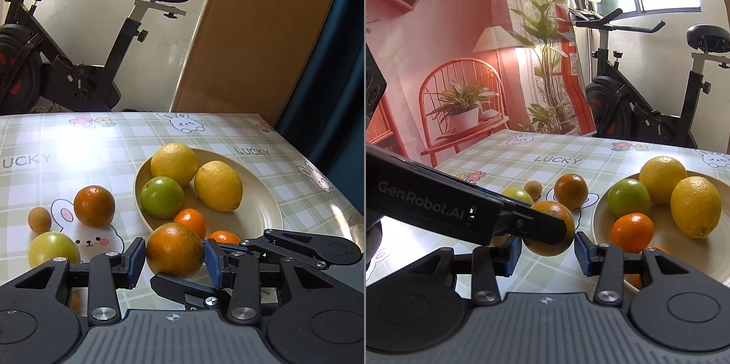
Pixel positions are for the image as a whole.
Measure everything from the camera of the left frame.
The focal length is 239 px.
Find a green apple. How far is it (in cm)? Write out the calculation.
Position in the image: (162, 196)
Edge pixels: (142, 188), (183, 207)
Size in pixels = sqrt((183 - 142)^2 + (207 - 188)^2) = 45 px
Physical size ≈ 4.8 cm
Distance = focal length * physical size / size in pixels = 239 * 4.8 / 45 = 25.5 cm
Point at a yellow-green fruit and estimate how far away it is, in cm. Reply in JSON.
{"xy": [52, 249], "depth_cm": 16.3}
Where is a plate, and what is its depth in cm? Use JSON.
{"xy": [258, 217], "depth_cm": 30.8}
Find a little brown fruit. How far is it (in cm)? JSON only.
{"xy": [40, 221], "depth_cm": 20.3}
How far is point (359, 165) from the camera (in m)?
0.44
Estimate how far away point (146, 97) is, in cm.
128.1
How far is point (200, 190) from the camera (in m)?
0.28
